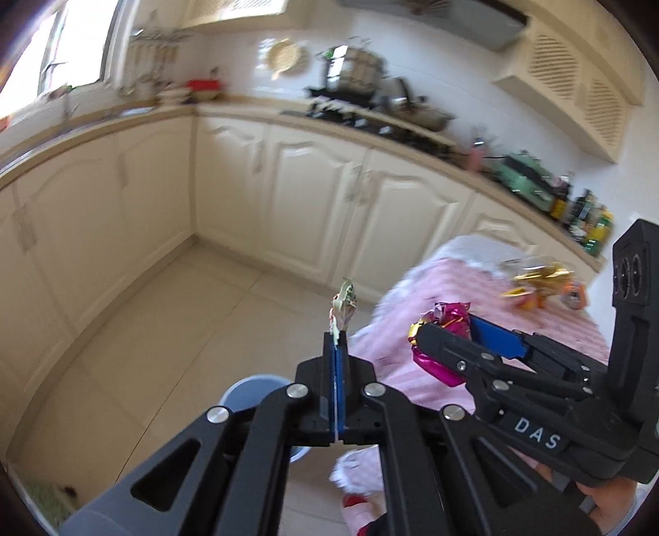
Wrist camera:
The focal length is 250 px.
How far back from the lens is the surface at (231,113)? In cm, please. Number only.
84.1
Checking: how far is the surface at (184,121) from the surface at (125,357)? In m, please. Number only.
1.025
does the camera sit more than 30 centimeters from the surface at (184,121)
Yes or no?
yes
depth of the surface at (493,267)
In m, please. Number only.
0.405
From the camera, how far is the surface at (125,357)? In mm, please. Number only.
727
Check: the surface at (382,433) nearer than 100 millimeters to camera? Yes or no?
yes
